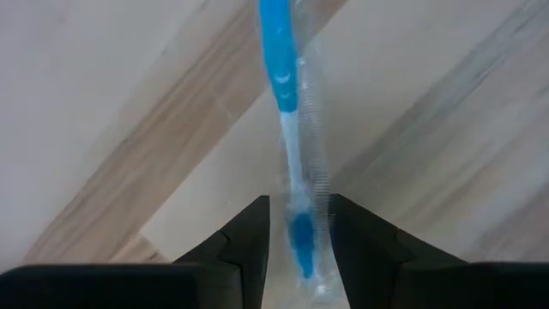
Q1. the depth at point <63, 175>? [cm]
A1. 13.3 centimeters

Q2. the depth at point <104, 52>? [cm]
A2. 11.9 centimeters

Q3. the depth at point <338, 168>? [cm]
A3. 10.9 centimeters

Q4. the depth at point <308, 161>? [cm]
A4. 11.1 centimeters

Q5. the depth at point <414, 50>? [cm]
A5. 9.8 centimeters

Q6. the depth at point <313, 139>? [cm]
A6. 10.9 centimeters

